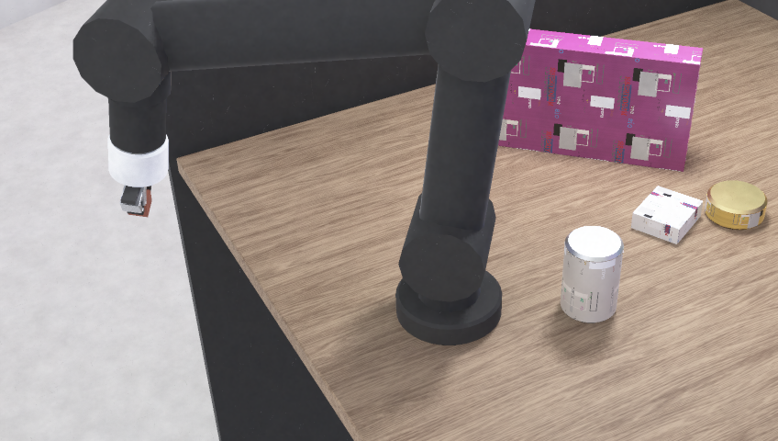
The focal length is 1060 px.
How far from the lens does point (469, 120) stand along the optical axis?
119.2 cm

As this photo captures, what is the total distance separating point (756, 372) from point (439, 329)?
39.4cm

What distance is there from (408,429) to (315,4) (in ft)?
1.648

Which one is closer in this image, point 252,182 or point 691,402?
point 691,402

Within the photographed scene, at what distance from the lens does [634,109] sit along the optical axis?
1631 millimetres

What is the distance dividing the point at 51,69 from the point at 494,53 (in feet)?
10.730

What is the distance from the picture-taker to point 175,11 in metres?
1.202

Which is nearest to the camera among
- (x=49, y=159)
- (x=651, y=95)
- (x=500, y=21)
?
(x=500, y=21)

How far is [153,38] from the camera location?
1189 millimetres

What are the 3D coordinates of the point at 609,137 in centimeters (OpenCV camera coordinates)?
(34.8, -13.1, 167.2)

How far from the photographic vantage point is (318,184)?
1676mm

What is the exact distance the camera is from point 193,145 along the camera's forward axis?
1.775 metres

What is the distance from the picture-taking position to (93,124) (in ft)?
12.147

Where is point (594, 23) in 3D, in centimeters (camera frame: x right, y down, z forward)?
(39.8, -38.0, 205.1)

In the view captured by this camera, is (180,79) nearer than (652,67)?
No

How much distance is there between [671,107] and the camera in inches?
63.34

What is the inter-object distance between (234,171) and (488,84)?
2.163 ft
